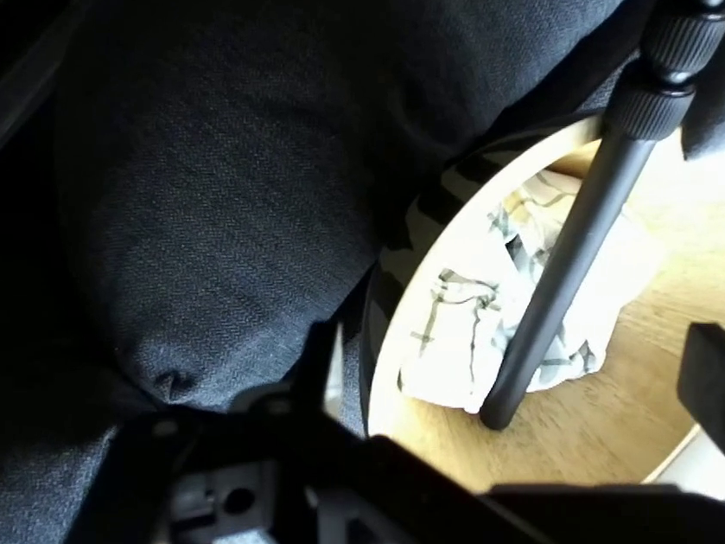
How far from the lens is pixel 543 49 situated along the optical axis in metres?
0.474

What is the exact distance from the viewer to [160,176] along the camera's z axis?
1.386 ft

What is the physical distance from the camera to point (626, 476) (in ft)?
1.549

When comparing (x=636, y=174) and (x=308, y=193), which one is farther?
(x=308, y=193)

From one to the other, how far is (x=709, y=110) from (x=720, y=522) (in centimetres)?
29.1

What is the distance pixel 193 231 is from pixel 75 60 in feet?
0.547

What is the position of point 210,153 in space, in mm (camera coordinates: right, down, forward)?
(-99, -77, 419)

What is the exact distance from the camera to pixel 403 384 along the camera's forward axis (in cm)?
42.1

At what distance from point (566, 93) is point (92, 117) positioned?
13.74 inches

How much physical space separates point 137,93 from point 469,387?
299 millimetres

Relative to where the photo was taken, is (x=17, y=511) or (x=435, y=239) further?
(x=17, y=511)

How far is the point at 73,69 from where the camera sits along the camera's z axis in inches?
18.63

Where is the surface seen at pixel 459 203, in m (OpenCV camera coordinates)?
(0.047, -0.033, 0.309)

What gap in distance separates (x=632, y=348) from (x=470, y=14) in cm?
28.7

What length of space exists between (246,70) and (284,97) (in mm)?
29

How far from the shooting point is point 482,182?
30.6cm

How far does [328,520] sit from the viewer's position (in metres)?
0.096

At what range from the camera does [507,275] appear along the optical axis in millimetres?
434

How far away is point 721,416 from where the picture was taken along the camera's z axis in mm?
136

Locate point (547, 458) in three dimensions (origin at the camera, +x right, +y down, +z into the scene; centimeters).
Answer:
(14.4, 14.6, 48.7)
